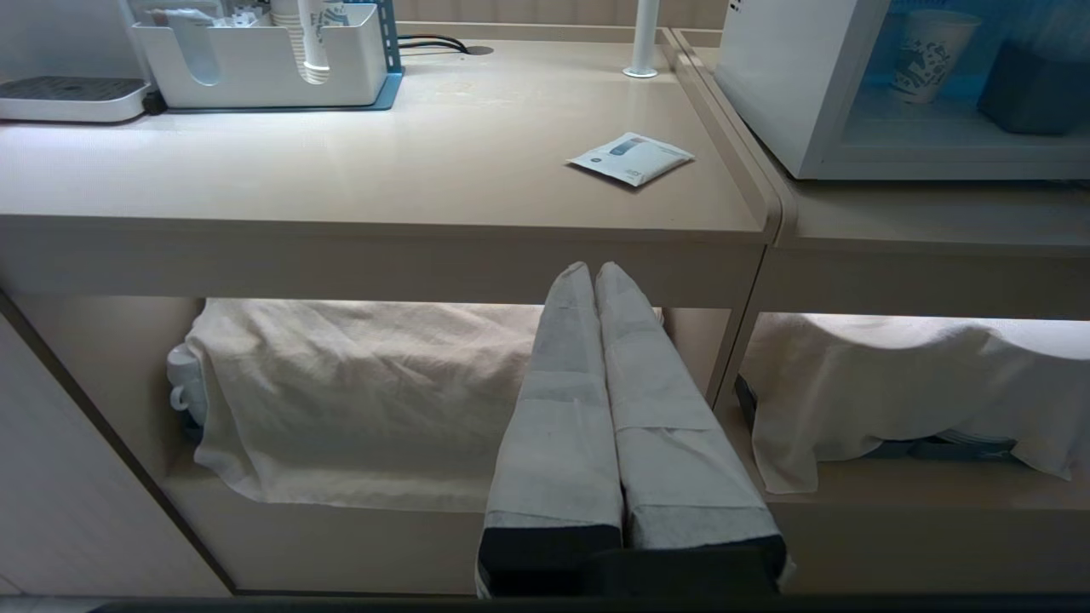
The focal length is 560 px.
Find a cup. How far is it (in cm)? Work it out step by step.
Position in the image: (940, 31)
Edge pixels: (903, 37), (954, 66)
Size in the image = sqrt((954 - 903)^2 + (66 - 37)^2) = 59 px
True size ≈ 6.8 cm
Depth = focal length * true size / size in the image = 560 * 6.8 / 59 = 64.5 cm
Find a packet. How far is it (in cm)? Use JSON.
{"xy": [633, 158], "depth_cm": 64.9}
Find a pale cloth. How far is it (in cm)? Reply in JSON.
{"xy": [864, 380], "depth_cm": 82.8}
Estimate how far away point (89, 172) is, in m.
0.616
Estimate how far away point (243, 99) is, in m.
0.751
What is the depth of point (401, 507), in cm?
88.2
